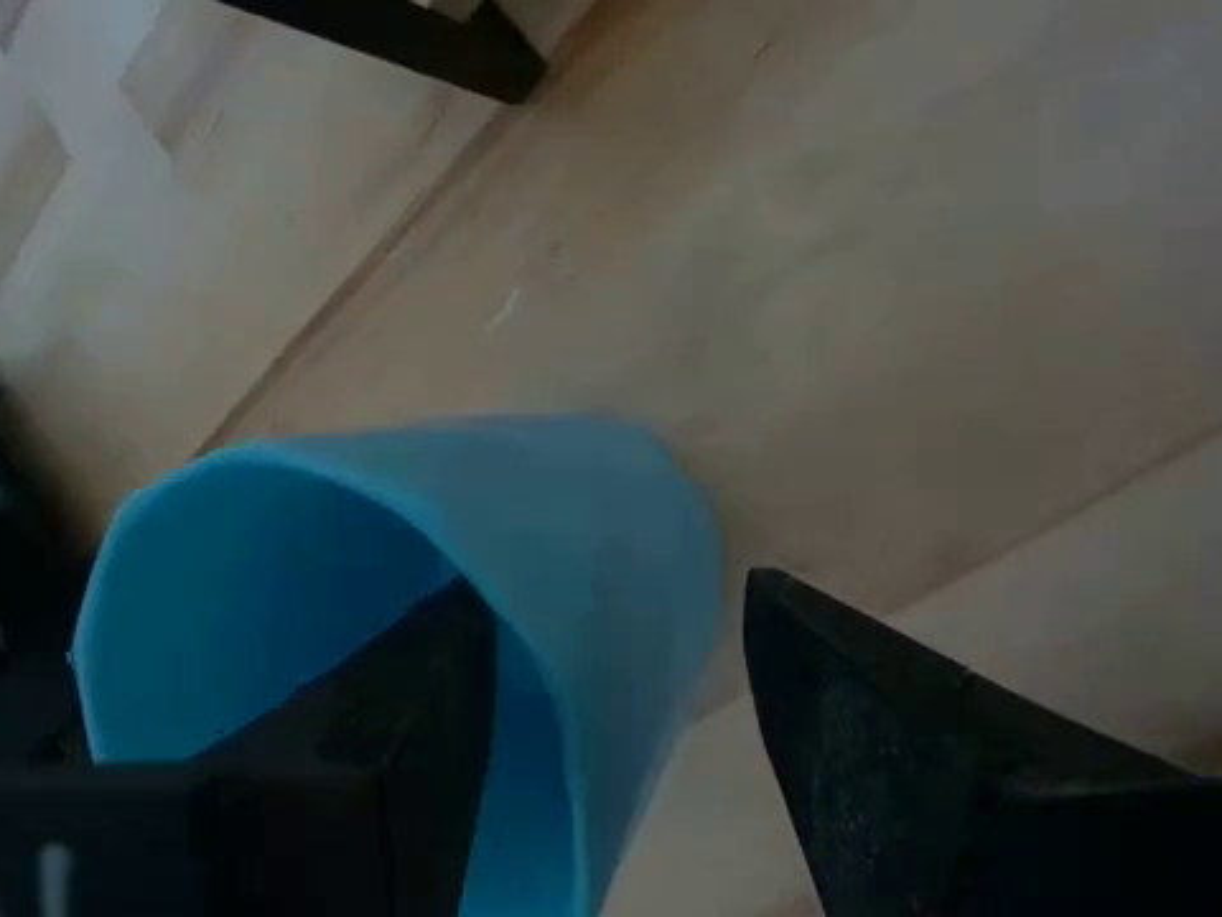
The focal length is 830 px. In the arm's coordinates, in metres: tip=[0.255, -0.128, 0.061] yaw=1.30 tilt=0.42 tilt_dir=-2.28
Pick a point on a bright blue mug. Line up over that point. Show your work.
Bright blue mug: at (497, 587)
Where the gripper would land: (632, 611)
Offset right in the picture: about -0.010 m
Offset up in the picture: about 0.007 m
Picture right, in the arm's axes = (cos(yaw), sin(yaw)) = (cos(1.30), sin(1.30)) = (0.267, 0.964)
Picture up, in the arm's axes = (-sin(yaw), cos(yaw)) = (-0.964, 0.267)
Move = offset right * picture right + offset up * picture up = -0.010 * (0.267, 0.964) + 0.007 * (-0.964, 0.267) = (-0.009, -0.008) m
Goal = tip + move = (0.255, -0.128) + (-0.009, -0.008) = (0.246, -0.136) m
Length of the move = sqrt((-0.009)^2 + (-0.008)^2) = 0.012 m
Lined up already (within 0.02 m)? 0.012 < 0.02, so yes
